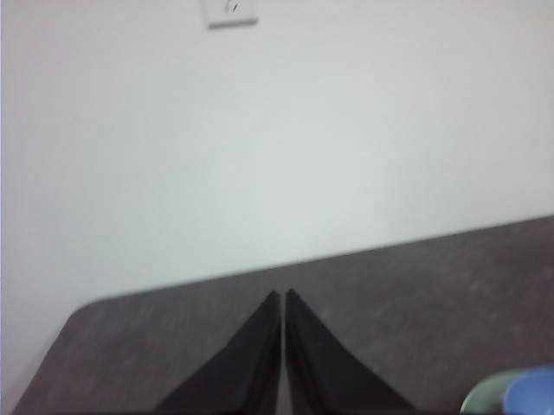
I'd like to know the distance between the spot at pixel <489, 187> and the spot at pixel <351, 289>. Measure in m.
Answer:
0.395 m
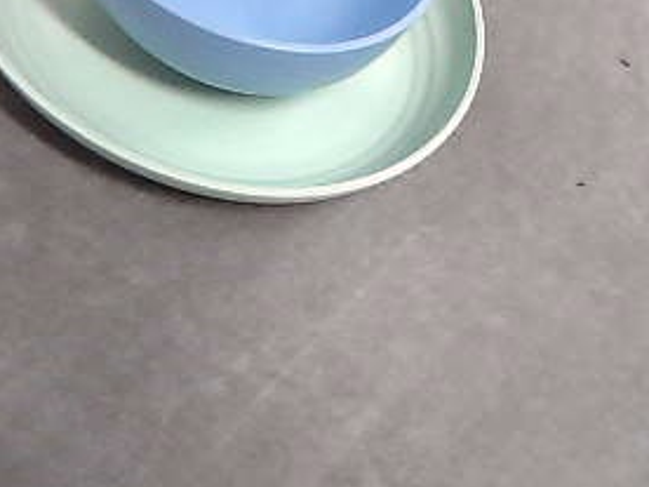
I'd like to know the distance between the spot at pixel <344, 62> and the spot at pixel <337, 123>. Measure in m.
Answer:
0.044 m
